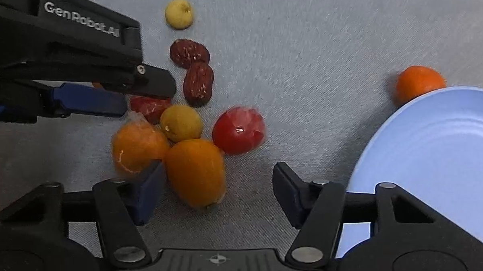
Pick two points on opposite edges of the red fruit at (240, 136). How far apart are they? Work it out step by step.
Real span ≈ 3.0 cm
Endpoints: (228, 109), (248, 152)
Span in the image = √((248 − 228)² + (152 − 109)²) = 47 px
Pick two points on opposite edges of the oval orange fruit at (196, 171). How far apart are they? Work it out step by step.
Real span ≈ 4.2 cm
Endpoints: (189, 139), (205, 207)
Span in the image = √((205 − 189)² + (207 − 139)²) = 70 px
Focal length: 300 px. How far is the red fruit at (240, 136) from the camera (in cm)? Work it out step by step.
Depth = focal length × real span / span in the image = 300 × 3.0 / 47 = 19.1 cm
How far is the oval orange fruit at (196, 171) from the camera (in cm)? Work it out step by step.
Depth = focal length × real span / span in the image = 300 × 4.2 / 70 = 18.0 cm
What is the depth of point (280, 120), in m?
0.207
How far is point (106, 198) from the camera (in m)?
0.083
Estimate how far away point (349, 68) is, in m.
0.218
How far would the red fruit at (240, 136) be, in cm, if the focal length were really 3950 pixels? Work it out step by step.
Depth = focal length × real span / span in the image = 3950 × 3.0 / 47 = 252.1 cm
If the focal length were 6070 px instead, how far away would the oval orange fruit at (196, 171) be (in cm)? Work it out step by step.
Depth = focal length × real span / span in the image = 6070 × 4.2 / 70 = 364.2 cm
